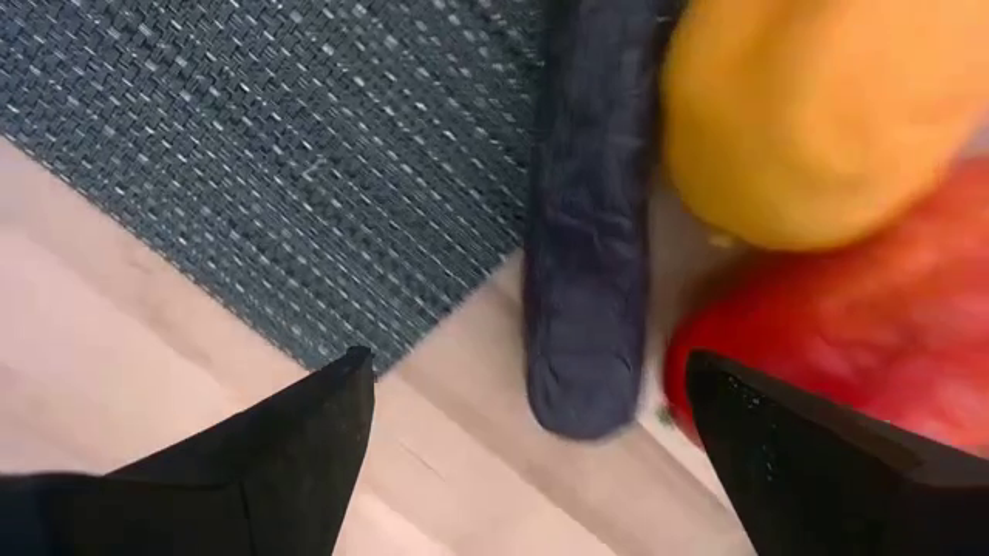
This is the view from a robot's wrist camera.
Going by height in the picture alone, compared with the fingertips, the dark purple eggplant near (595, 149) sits higher.
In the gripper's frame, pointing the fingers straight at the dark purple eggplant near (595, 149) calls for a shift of 1.3 centimeters to the right and 4.4 centimeters up.
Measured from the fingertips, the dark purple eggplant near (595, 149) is 5.0 centimeters away.
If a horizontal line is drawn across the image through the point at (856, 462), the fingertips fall above it.
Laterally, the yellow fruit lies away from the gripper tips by 4.7 centimeters to the right.
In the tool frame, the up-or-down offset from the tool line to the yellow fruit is 5.6 centimeters up.
